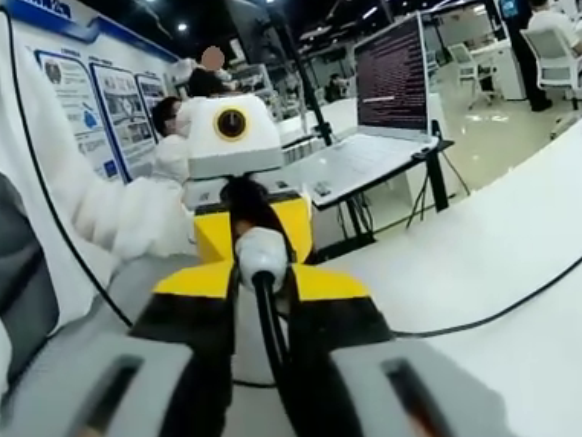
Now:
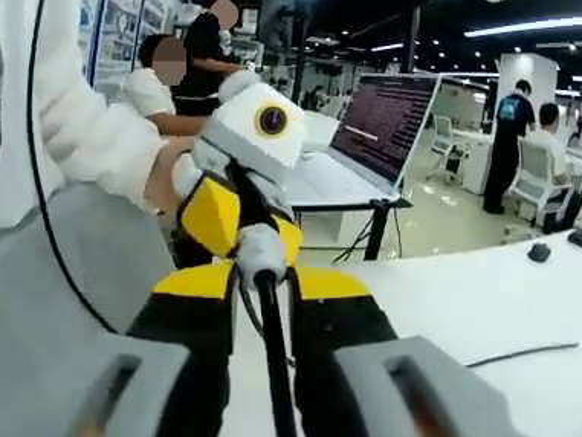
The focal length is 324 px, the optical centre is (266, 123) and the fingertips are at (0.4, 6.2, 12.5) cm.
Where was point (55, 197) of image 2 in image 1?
[115, 279]
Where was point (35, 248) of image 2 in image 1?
[115, 327]
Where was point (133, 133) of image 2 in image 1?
[157, 198]
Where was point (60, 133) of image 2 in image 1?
[97, 226]
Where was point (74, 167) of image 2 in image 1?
[123, 248]
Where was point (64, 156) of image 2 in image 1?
[111, 243]
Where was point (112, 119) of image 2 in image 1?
[133, 196]
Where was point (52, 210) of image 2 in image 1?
[115, 291]
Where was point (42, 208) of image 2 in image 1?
[107, 292]
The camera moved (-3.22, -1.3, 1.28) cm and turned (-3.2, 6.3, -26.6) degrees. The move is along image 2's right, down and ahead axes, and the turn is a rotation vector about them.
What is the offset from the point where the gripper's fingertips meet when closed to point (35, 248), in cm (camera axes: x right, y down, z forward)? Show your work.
Same point in image 1: (115, 327)
Lens distortion: too large to triangulate
Estimated depth ≈ 18.8 cm
Right of the camera ≈ -17.8 cm
Down from the camera ≈ 9.6 cm
Offset = (right, down, depth) - fingertips = (-17.8, 9.6, 18.8) - (0.4, 6.2, 12.5) = (-18.2, 3.4, 6.3) cm
Between the fingers? no
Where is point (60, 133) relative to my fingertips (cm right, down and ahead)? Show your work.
Same point in image 1: (97, 226)
Lens distortion: too large to triangulate
Estimated depth ≈ 27.7 cm
Right of the camera ≈ -20.7 cm
Down from the camera ≈ 1.0 cm
Offset = (right, down, depth) - fingertips = (-20.7, 1.0, 27.7) - (0.4, 6.2, 12.5) = (-21.1, -5.2, 15.2) cm
Between the fingers? no
